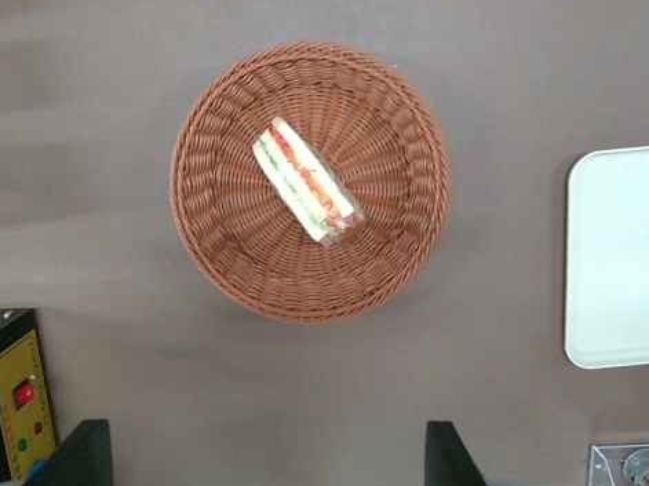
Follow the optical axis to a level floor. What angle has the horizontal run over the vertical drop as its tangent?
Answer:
12 degrees
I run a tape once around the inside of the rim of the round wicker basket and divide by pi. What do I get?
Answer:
274 mm
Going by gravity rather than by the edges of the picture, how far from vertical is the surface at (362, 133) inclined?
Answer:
87 degrees
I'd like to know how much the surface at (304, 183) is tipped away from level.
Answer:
41 degrees
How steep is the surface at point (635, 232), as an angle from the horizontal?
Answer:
1 degree
